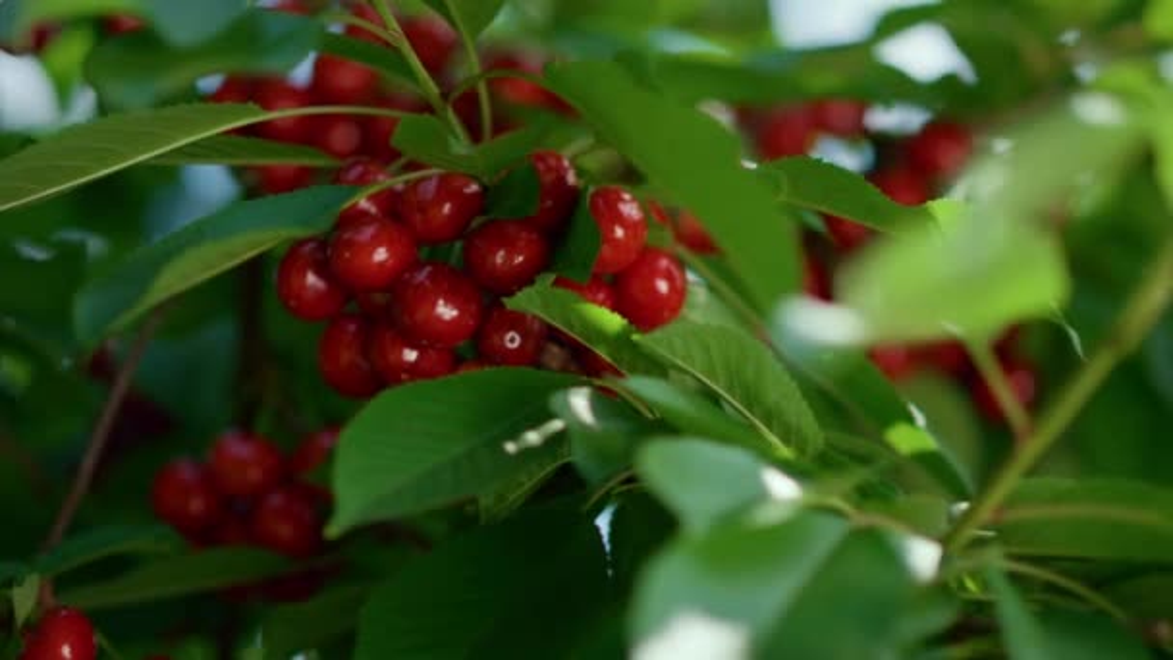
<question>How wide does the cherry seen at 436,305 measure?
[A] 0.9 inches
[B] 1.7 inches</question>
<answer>A</answer>
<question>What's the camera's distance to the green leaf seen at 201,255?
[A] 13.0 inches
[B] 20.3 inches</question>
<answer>B</answer>
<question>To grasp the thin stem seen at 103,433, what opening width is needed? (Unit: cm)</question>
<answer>0.4 centimetres</answer>
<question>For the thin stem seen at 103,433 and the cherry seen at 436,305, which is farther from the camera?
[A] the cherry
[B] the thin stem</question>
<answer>B</answer>
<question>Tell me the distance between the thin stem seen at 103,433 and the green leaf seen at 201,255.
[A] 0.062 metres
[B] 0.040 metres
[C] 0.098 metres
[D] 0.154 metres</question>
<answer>D</answer>
